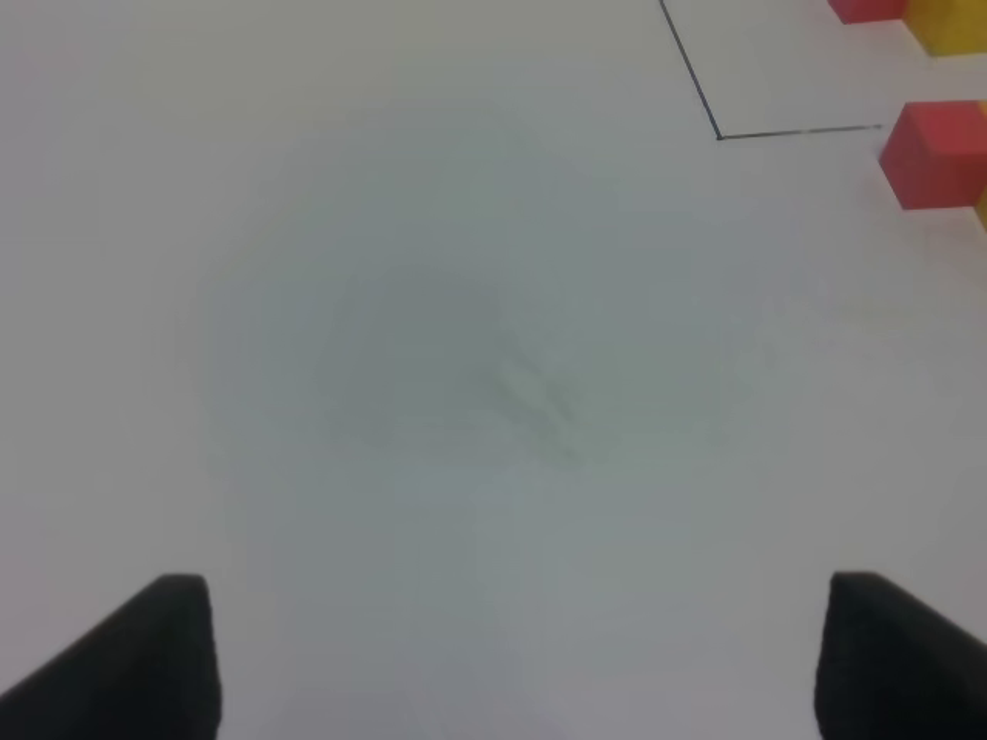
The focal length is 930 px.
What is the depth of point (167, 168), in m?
0.48
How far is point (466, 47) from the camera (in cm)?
56.3
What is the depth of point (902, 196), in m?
0.52
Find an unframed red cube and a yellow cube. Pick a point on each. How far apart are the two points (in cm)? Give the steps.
Unframed red cube: at (933, 161), depth ~ 49.5 cm
Yellow cube: at (947, 26), depth ~ 58.6 cm
Gap across the image ~ 11.6 cm
Depth gap = 58.6 - 49.5 = 9.1 cm
Distance = sqrt(gap across the image**2 + depth gap**2) = sqrt(11.6**2 + 9.1**2) = 14.7 cm
